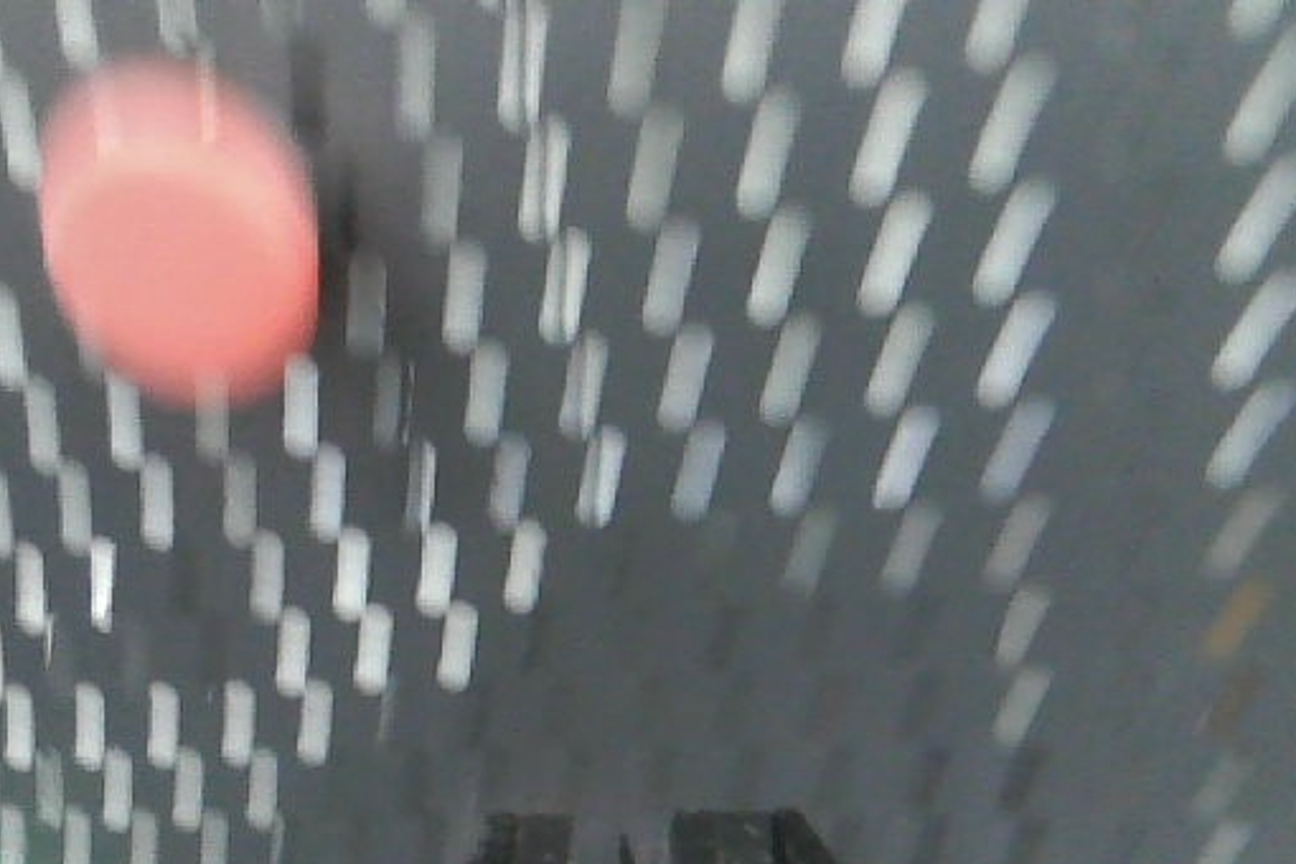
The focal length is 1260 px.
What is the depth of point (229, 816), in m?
0.250
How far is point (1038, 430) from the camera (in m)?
0.180
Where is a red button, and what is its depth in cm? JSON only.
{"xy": [181, 227], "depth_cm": 17.1}
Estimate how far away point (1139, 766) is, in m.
0.203
